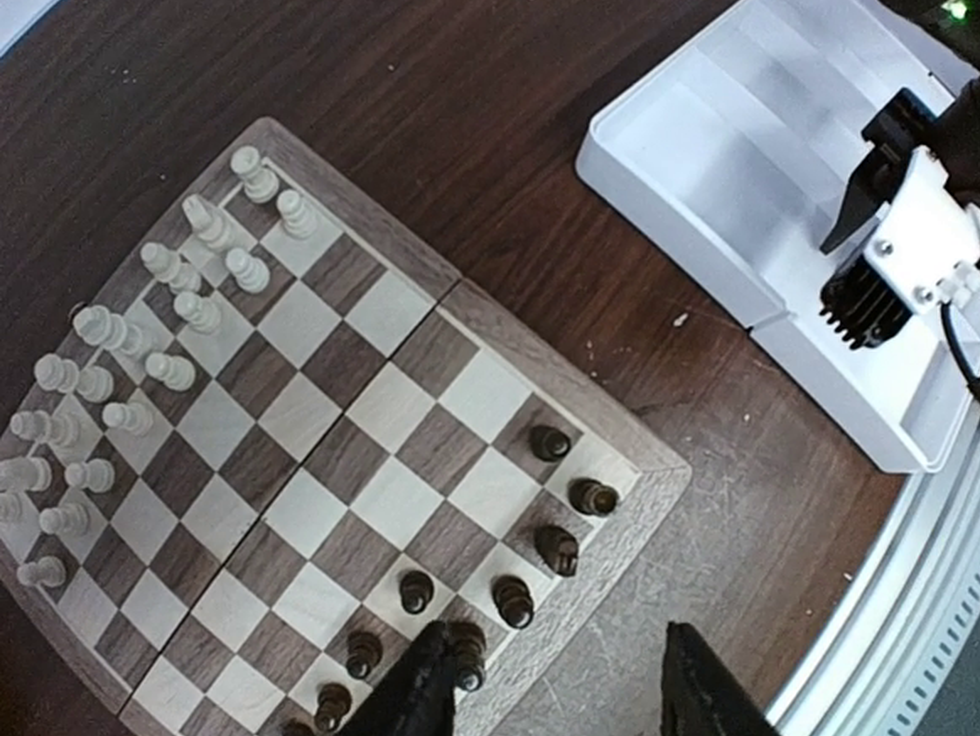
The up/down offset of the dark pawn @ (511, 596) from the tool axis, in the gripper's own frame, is 8.3 centimetres down.
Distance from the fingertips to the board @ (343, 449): 16.8 centimetres.
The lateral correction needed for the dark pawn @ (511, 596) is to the left.
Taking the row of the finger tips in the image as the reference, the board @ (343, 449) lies above it.
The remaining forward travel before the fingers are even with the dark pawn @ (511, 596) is 8.7 centimetres.
